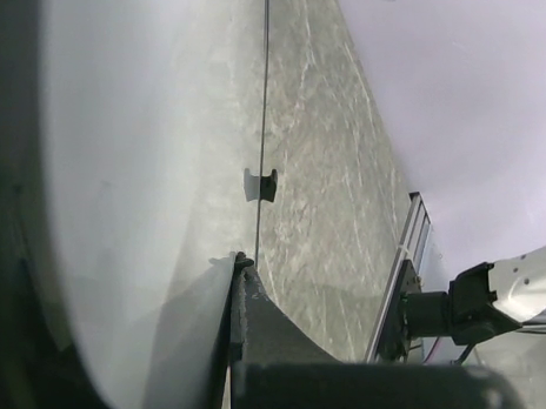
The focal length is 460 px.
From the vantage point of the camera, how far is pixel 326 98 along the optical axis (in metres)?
0.606

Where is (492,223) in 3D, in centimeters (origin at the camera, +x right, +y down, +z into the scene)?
(40.3, 3.6, 87.2)

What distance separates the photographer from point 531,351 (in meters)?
1.077

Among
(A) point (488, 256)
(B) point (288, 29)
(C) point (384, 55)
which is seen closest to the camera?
(B) point (288, 29)

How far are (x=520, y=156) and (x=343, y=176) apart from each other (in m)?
0.374

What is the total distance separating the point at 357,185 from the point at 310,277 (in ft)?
0.671

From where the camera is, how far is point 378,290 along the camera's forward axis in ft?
2.083

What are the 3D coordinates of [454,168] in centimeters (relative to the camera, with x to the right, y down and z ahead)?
(32.3, -6.4, 84.1)

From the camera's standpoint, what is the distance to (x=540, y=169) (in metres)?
0.788

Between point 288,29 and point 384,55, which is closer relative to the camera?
point 288,29

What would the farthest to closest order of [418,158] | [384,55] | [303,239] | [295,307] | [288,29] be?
[418,158], [384,55], [288,29], [303,239], [295,307]

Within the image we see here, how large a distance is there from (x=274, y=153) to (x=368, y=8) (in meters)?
0.425

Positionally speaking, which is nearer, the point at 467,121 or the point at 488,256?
the point at 467,121

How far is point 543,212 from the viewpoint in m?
0.826

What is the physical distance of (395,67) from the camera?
78.7cm

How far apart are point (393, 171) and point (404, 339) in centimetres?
28.5

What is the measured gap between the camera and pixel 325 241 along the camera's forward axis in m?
0.524

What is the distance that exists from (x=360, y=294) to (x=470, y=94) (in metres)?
0.404

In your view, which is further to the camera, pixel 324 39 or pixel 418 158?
pixel 418 158

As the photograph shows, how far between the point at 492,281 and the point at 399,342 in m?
0.151

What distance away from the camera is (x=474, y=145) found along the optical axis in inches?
31.76

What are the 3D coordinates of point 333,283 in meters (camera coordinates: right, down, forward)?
(0.067, 0.089, 0.522)

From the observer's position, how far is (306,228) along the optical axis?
0.491 metres
